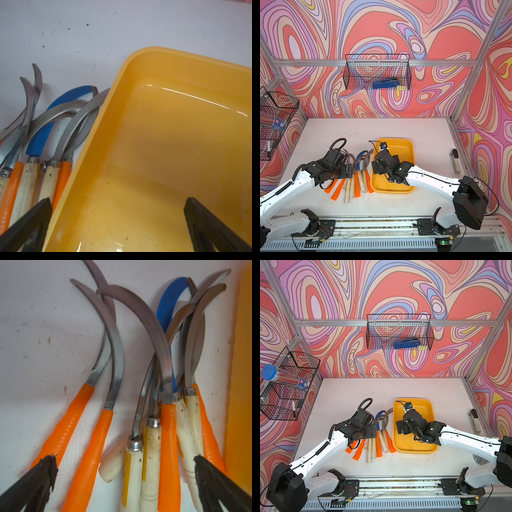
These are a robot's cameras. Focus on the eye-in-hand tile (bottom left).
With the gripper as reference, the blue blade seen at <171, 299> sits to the right.
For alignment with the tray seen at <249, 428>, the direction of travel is right.
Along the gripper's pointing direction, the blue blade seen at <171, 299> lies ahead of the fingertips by 158 mm.
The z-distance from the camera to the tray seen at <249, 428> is 165 mm.
